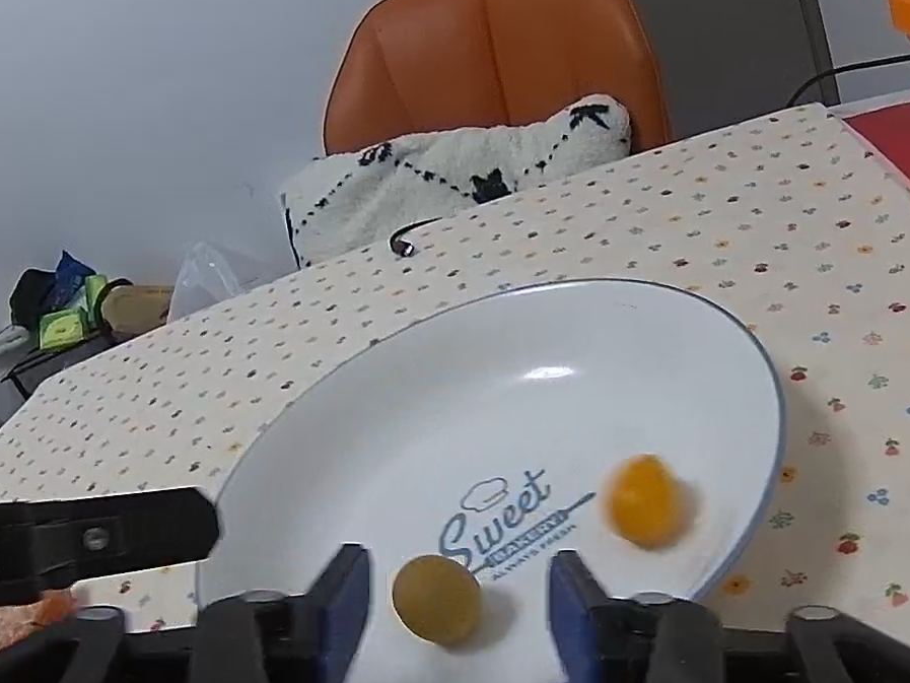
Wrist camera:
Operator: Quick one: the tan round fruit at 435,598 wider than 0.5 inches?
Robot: Yes.
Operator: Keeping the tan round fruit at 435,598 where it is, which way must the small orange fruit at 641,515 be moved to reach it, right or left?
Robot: Left.
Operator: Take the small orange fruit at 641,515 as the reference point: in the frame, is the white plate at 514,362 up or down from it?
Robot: Up.
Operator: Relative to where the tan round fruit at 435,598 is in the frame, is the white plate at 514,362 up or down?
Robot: Up.
